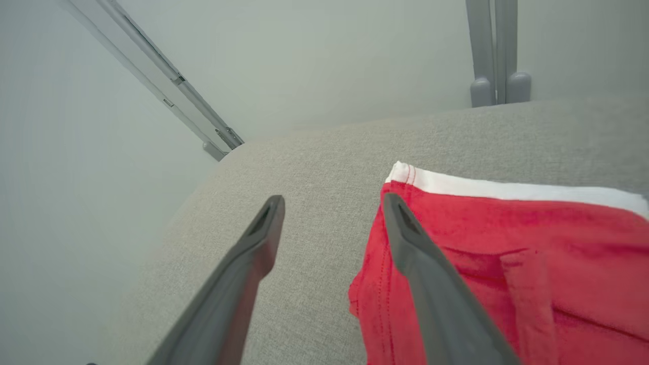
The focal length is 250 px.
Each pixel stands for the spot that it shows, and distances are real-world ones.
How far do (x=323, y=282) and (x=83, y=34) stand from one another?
102.9cm

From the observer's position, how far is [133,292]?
378 mm

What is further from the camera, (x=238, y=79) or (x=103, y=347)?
(x=238, y=79)

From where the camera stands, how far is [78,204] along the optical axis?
0.710 meters

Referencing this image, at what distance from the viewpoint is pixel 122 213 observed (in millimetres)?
810

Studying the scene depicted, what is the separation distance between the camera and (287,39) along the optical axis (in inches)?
25.39

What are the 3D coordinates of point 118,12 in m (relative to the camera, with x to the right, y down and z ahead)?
(-0.670, -0.548, 0.774)

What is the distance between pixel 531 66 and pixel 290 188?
50.7 centimetres

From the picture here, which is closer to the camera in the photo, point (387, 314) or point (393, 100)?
point (387, 314)

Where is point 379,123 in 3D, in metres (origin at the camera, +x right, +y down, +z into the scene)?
(0.082, -0.084, 0.371)

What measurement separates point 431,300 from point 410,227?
26 mm

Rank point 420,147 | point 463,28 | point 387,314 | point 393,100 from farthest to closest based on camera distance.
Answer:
point 393,100 → point 463,28 → point 420,147 → point 387,314

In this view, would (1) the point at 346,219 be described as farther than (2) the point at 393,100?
No

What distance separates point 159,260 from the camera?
1.294 feet

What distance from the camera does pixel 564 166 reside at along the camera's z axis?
200mm

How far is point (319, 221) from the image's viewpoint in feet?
0.915

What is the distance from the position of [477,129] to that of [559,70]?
343 millimetres

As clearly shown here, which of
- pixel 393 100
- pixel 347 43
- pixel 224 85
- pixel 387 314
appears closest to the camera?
pixel 387 314

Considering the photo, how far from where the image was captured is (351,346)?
7.27 inches

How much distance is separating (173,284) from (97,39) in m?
0.899

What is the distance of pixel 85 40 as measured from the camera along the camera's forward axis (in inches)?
28.42

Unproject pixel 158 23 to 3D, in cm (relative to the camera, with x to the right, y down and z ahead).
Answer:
(-54.3, -51.8, 79.7)

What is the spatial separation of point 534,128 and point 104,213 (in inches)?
41.48
